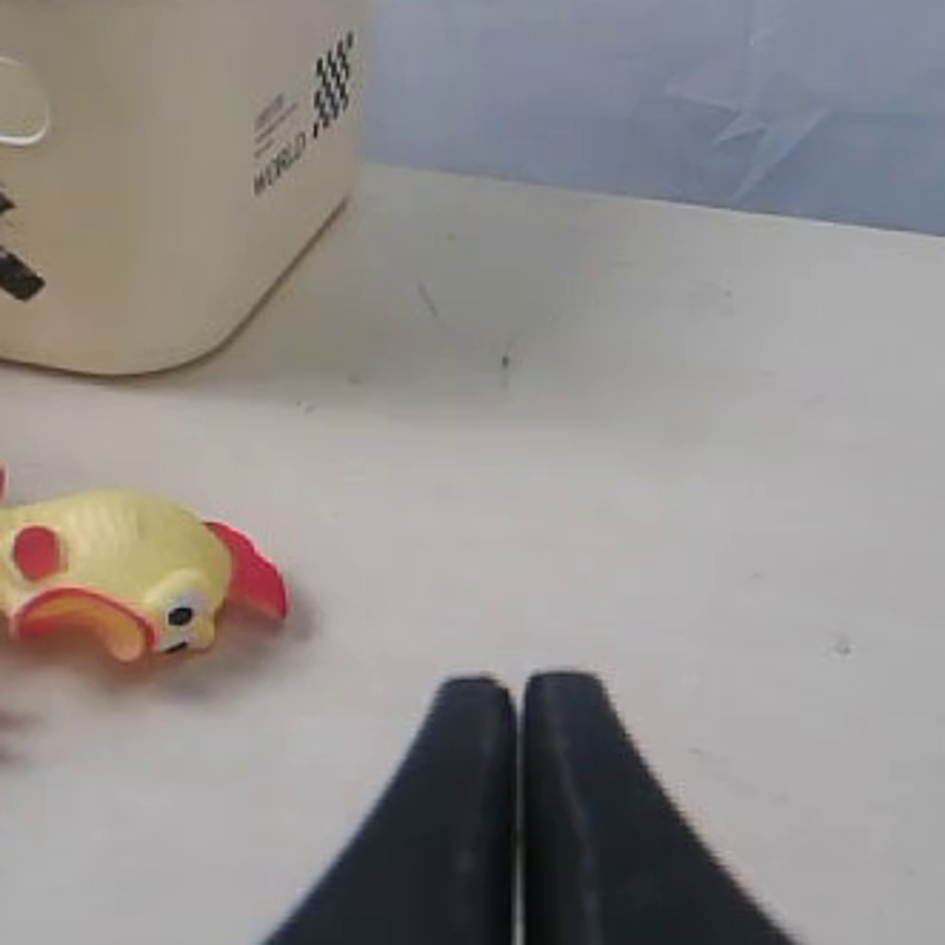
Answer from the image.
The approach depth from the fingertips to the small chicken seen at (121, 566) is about 24.1 cm.
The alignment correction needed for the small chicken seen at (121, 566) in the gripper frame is 10.5 cm to the left and 10.3 cm down.
